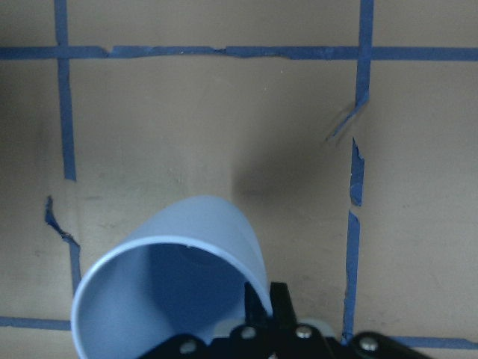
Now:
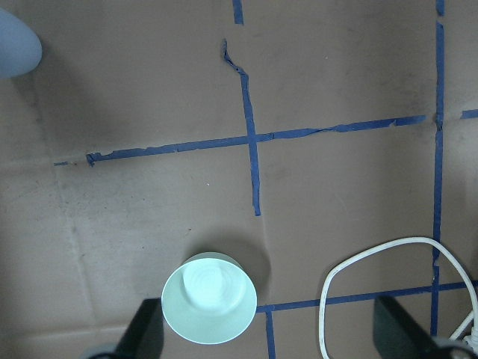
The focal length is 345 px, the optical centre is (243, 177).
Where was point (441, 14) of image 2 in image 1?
[357, 204]
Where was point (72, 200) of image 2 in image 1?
out of view
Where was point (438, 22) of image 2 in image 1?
[352, 215]
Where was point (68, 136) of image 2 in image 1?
out of view
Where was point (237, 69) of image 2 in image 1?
[64, 238]
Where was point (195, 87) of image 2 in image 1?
[9, 252]
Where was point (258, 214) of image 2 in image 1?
out of view
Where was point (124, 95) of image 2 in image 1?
out of view
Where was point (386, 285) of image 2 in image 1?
out of view
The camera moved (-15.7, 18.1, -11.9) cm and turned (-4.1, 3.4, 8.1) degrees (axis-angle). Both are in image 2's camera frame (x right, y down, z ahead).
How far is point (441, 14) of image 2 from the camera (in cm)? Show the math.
In image 1: (357, 204)
Lens distortion: small
Corrected for the turn = (357, 204) rotated by (4.1, -3.4, -8.1) degrees = (335, 164)
Parallax in y = 164 - 14 = 150 px
Pixels from centre = 164 - 177 = -13 px
Depth = (focal length * move down - pixels from centre * move ahead) / parallax = (345 * 18.1 - (-13) * (-11.9)) / 150 = (6244.5 - 154.7) / 150 = 6089.8 / 150 = 40.6 cm
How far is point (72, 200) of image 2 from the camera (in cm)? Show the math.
In image 1: out of view, so can't triangulate
Depth ~ 44.0 cm
